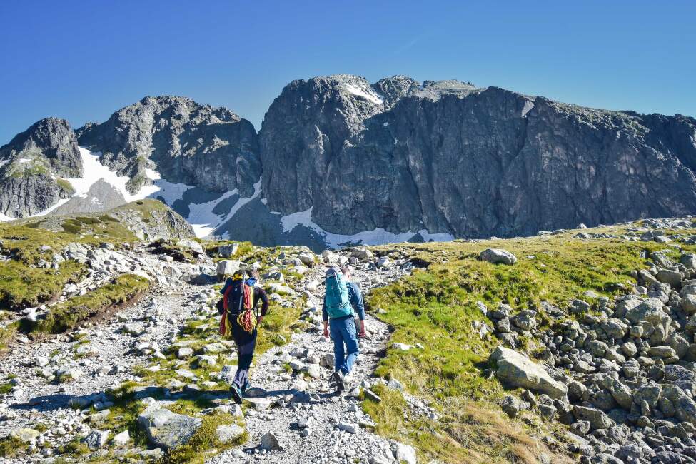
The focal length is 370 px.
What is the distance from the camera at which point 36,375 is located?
12.9 meters

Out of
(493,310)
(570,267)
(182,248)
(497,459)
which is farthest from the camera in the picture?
(182,248)

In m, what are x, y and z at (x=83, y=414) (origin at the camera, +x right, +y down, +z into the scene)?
(-6.82, 4.71, 9.62)

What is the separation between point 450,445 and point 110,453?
303 inches

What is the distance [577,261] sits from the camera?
28.1 meters

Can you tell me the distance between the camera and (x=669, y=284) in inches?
944

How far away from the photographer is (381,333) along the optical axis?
57.4 ft

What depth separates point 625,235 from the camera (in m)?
49.0

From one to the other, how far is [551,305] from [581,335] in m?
3.10

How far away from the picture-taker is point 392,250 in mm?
42344

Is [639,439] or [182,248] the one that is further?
[182,248]

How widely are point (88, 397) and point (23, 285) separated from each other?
13843mm

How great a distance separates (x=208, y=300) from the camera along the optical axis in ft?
75.5

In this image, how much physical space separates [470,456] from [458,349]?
6955mm

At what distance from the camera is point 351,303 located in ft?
40.4

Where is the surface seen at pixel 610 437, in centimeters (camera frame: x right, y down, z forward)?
(824, 644, 1170)

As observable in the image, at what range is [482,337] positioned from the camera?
1797 centimetres

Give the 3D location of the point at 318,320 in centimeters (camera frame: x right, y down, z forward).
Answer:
(-149, 454, 1902)

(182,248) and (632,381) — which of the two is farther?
(182,248)

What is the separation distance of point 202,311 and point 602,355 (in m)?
19.7

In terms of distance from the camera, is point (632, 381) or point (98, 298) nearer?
point (632, 381)

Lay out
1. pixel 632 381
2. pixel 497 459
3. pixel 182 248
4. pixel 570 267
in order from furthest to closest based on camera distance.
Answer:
pixel 182 248 > pixel 570 267 > pixel 632 381 > pixel 497 459

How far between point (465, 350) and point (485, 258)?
52.8ft
